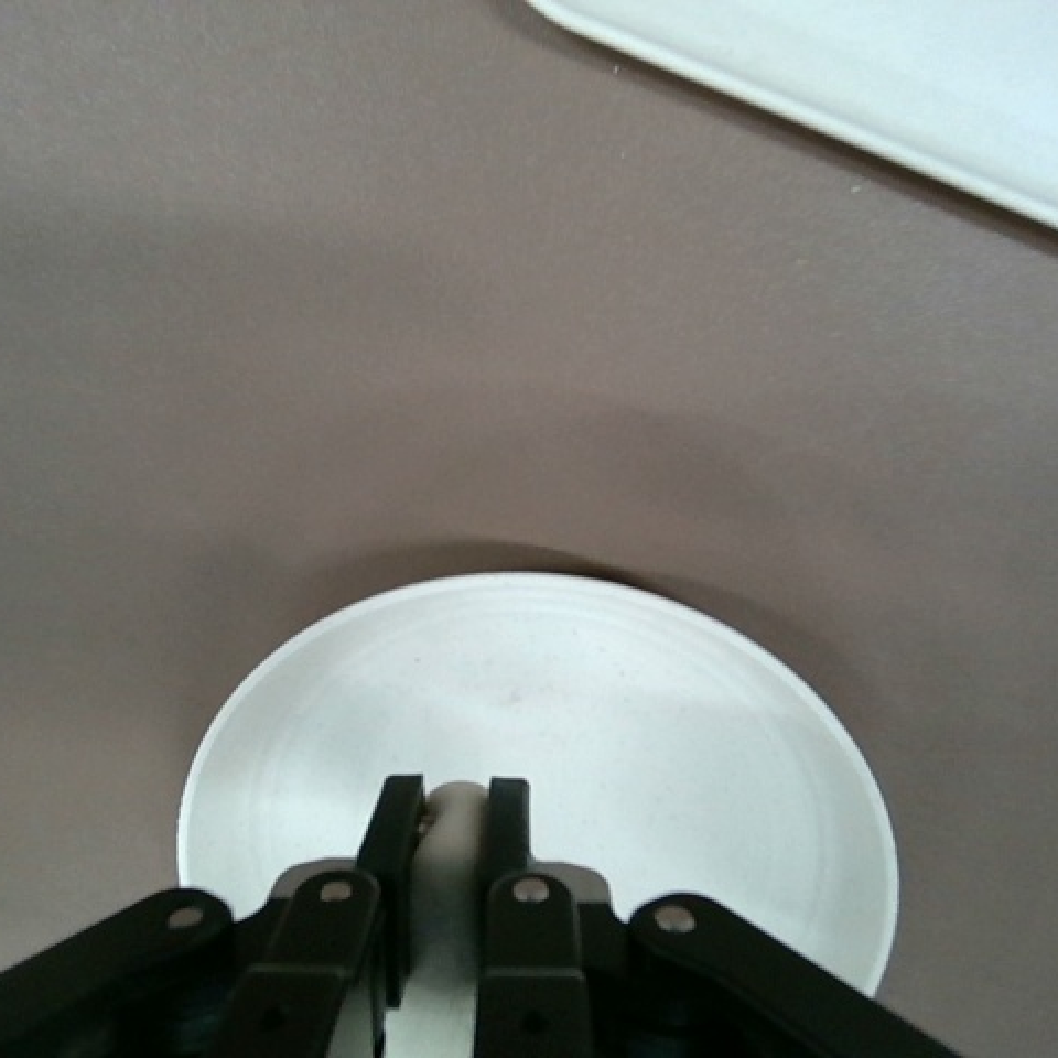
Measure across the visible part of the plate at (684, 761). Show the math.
Physical size: about 17.6 cm
Edge pixels: (215, 722), (883, 804)
Size in pixels = sqrt((883 - 215)^2 + (804 - 722)^2) = 673 px
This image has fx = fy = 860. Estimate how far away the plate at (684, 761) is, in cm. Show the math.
Depth = focal length * physical size / size in pixels = 860 * 17.6 / 673 = 22.5 cm
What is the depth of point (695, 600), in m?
0.229
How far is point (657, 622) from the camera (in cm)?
22.2
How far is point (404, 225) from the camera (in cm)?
20.6
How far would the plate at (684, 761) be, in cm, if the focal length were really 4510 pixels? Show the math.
Depth = focal length * physical size / size in pixels = 4510 * 17.6 / 673 = 117.9 cm
